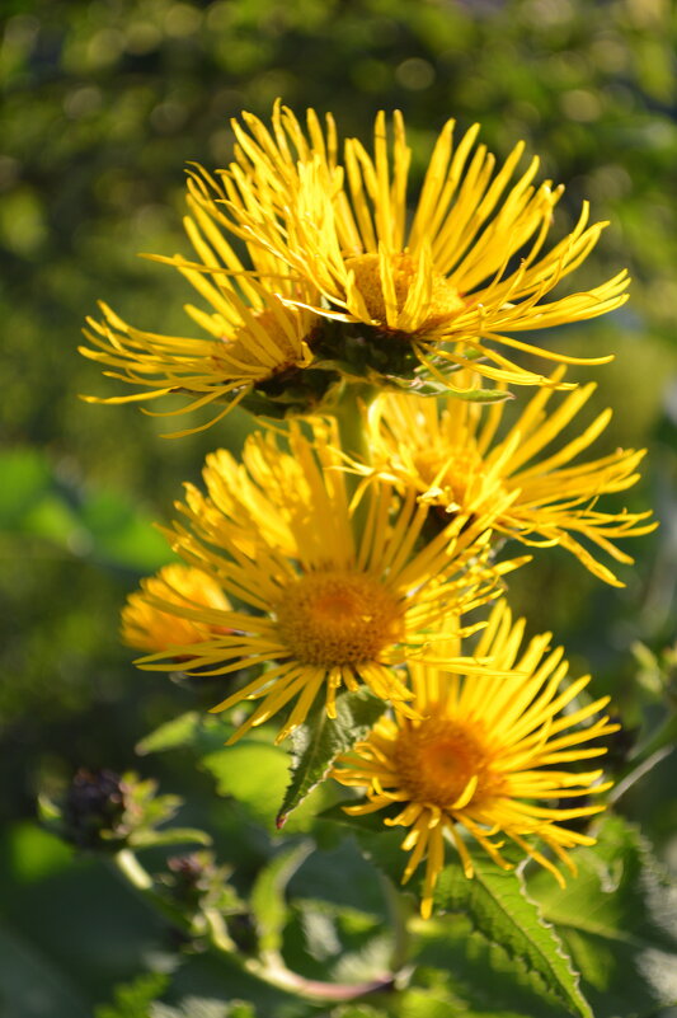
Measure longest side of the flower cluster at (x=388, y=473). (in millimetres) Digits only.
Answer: 153
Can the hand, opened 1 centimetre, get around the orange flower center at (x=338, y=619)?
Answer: no
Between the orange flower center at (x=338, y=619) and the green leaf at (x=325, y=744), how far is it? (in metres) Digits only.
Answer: 0.028
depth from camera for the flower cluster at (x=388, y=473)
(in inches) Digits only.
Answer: 12.6
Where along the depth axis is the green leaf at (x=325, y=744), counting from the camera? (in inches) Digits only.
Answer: 11.5
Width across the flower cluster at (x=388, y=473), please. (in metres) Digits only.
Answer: 0.092
